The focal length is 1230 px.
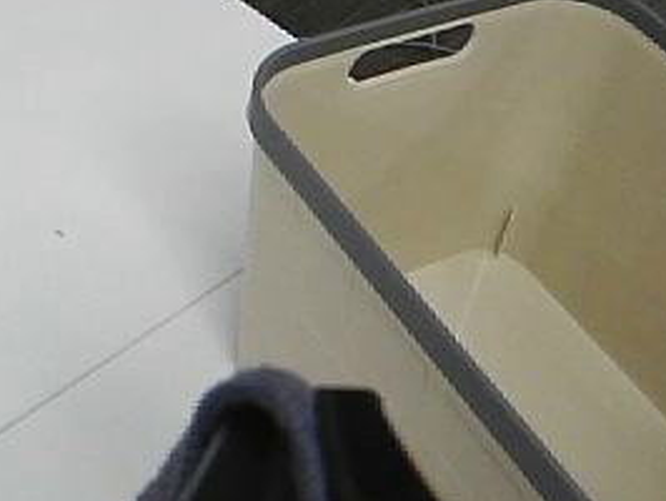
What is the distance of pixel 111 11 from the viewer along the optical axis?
3.106 feet

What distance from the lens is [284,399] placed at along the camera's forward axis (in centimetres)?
11.5

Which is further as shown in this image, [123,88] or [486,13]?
[123,88]

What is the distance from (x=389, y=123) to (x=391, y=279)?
0.195 metres

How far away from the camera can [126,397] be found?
0.705m

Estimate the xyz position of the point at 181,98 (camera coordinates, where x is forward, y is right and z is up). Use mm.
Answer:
(888, -110, 110)

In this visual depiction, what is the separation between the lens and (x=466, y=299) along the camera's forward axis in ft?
2.619

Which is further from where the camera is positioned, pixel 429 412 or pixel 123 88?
pixel 123 88

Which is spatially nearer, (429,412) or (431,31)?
(429,412)

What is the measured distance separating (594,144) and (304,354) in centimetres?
23.4

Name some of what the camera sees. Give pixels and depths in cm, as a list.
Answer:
- towel [306, 474]: 10.1 cm

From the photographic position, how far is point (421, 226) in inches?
30.82

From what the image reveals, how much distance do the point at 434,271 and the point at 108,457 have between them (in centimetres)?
25.0

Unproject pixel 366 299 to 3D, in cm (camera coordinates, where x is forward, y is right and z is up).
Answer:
(54.9, 1.5, -2.1)

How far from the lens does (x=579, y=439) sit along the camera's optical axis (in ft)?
2.416

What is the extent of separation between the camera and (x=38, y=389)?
698mm

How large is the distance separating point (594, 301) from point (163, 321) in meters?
0.267

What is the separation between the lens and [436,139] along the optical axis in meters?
0.736
